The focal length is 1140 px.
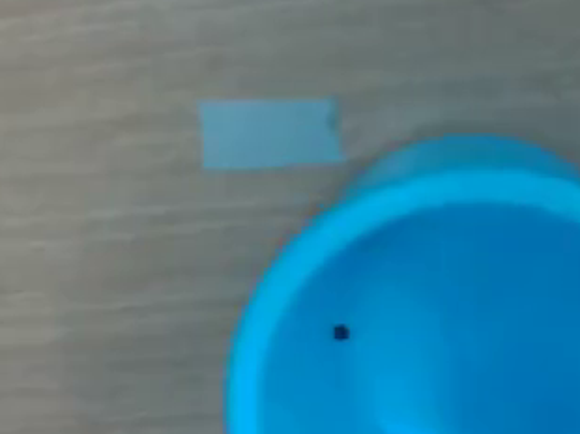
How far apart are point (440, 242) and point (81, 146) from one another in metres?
0.091

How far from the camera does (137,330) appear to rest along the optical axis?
0.983ft

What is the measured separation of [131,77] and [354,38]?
5.4cm

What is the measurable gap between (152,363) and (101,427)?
0.078ft

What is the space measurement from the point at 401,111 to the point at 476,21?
1.08 inches

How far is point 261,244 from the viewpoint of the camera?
28.9cm

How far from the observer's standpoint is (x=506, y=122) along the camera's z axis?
0.898ft

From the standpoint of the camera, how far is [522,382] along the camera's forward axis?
0.932 feet

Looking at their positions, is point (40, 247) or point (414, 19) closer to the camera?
point (414, 19)

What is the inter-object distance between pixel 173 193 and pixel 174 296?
27 millimetres

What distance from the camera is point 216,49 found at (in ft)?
0.909

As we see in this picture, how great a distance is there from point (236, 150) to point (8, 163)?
0.057 meters

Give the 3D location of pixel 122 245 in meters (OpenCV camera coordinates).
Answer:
(-0.042, 0.007, 0.294)

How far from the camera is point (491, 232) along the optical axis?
0.901 feet

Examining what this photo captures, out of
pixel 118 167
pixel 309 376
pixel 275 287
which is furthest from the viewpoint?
pixel 118 167

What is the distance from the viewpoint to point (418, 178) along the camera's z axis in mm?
206

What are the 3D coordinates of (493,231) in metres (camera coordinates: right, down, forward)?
(0.049, 0.003, 0.274)

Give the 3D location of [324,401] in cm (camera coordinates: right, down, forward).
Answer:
(0.8, 4.4, 27.1)

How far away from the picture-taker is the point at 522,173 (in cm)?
20.4

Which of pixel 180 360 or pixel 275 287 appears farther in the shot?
pixel 180 360

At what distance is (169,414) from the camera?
0.305 metres

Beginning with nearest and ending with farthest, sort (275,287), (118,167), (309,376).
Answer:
(275,287) → (309,376) → (118,167)
